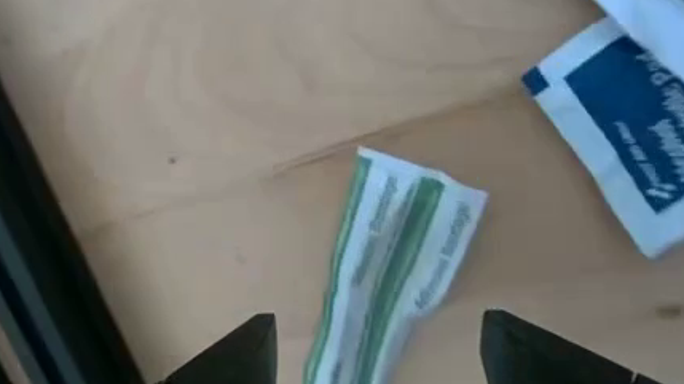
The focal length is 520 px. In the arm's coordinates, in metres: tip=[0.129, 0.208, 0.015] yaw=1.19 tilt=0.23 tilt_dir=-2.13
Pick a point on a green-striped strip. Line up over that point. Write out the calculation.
Green-striped strip: at (381, 306)
Where the gripper would land: (389, 286)
Gap right in the picture ≈ -0.002 m
Gap up in the picture ≈ -0.006 m
Picture right, in the arm's axes = (cos(yaw), sin(yaw)) = (cos(1.19), sin(1.19)) = (0.372, 0.928)
Picture up, in the arm's axes = (-sin(yaw), cos(yaw)) = (-0.928, 0.372)
Move = gap right * picture right + gap up * picture up = -0.002 * (0.372, 0.928) + (-0.006) * (-0.928, 0.372) = (0.005, -0.004) m
Target = tip + move = (0.129, 0.208) + (0.005, -0.004) = (0.134, 0.204) m
Distance to move = sqrt(0.005^2 + (-0.004)^2) = 0.006 m
Lined up before moving (within 0.02 m)? 0.006 < 0.02, so yes
